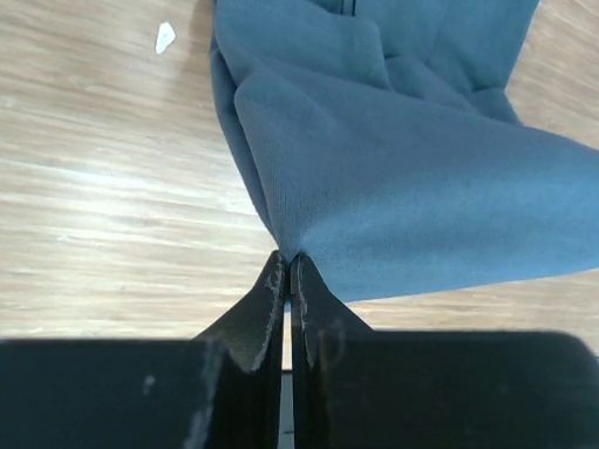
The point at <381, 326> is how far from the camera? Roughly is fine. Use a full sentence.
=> Measured from the camera, the point at <381, 326> is 41 centimetres away.
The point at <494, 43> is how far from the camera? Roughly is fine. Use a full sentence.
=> Measured from the camera, the point at <494, 43> is 34 centimetres away.
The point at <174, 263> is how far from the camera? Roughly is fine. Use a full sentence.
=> Measured from the camera, the point at <174, 263> is 30 centimetres away.
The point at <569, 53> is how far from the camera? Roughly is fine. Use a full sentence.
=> Measured from the camera, the point at <569, 53> is 38 centimetres away.
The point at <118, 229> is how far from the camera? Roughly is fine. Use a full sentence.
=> Measured from the camera, the point at <118, 229> is 28 centimetres away.
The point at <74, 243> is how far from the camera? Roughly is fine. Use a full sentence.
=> Measured from the camera, the point at <74, 243> is 27 centimetres away.
